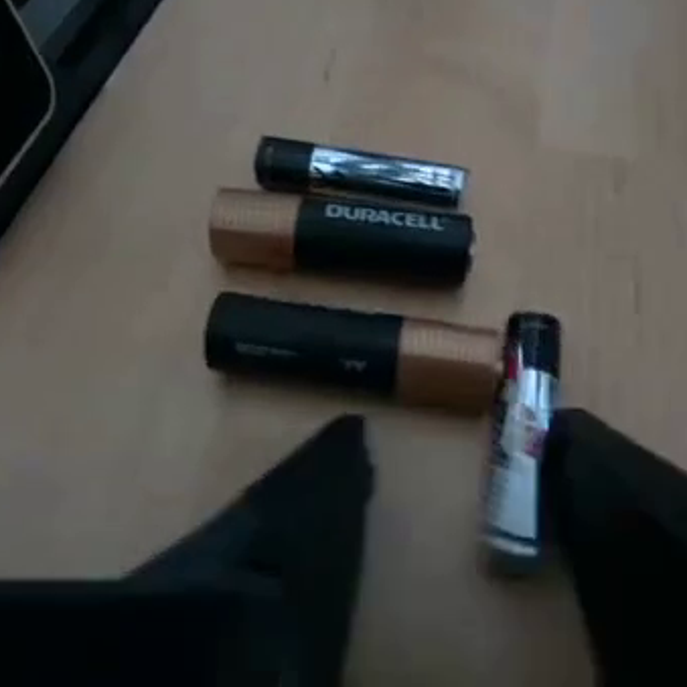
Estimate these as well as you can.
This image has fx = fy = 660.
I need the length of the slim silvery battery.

0.037 m

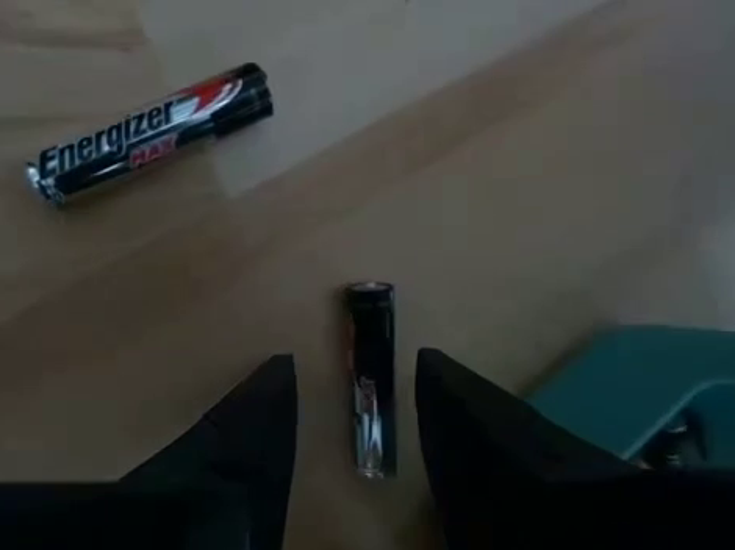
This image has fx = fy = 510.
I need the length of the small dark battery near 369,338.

0.044 m

